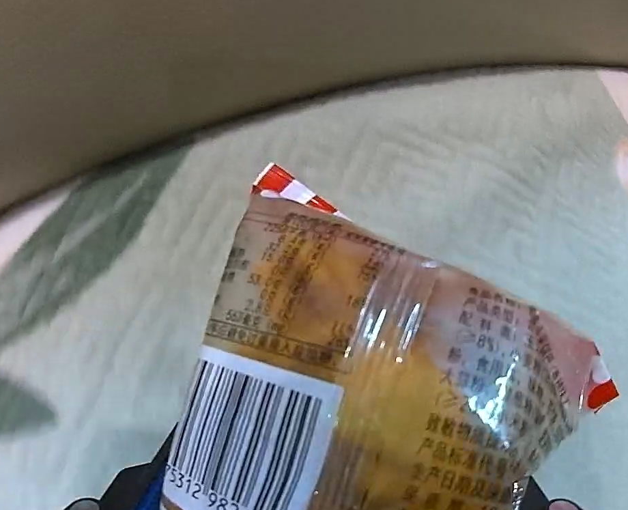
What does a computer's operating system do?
It manages the computer's hardware and lets other programs run on it.

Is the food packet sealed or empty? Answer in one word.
Sealed

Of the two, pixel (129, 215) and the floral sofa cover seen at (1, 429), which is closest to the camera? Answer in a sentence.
The floral sofa cover seen at (1, 429) is the nearer one.

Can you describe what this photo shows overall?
A small plastic-wrapped food packet with a barcode and Chinese printing is in front of the camera, near the gripper's dark tips at the bottom edge. Behind it is a pale green fabric with darker leaf shapes and some pinkish areas. A plain brownish curved surface fills the top of the view.

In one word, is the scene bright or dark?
Bright

